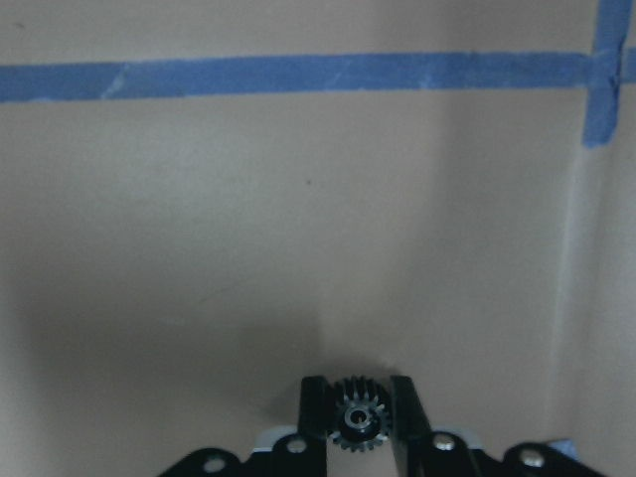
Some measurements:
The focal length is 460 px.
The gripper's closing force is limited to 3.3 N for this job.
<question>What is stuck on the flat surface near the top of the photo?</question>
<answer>strips of blue tape</answer>
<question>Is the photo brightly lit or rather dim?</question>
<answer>rather dim</answer>
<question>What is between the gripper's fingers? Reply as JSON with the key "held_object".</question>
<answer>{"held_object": "small gear"}</answer>
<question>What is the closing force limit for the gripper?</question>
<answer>3.3 N</answer>
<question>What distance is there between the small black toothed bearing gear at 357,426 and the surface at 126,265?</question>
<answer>About 8.4 cm.</answer>
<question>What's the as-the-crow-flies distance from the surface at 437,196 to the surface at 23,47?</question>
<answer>12.5 cm</answer>
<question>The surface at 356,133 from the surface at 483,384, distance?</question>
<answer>Close to 9.4 cm.</answer>
